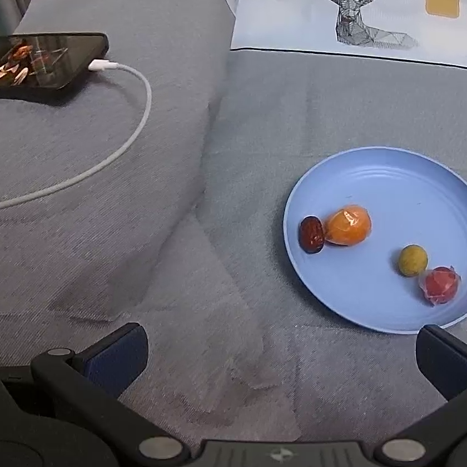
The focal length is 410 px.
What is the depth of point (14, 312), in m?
0.185
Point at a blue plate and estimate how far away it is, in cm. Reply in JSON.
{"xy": [415, 200], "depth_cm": 39.1}
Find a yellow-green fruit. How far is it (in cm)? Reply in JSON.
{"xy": [412, 258], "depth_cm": 34.0}
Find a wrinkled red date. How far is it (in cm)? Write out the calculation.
Pixel: (311, 233)
Edges: (311, 215), (311, 253)
Size in the image = 253 - 215 = 38 px
Physical size ≈ 3.3 cm
Distance from the camera = focal length * physical size / size in the image = 410 * 3.3 / 38 = 35.6 cm
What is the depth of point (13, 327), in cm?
18.3
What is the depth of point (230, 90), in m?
0.495
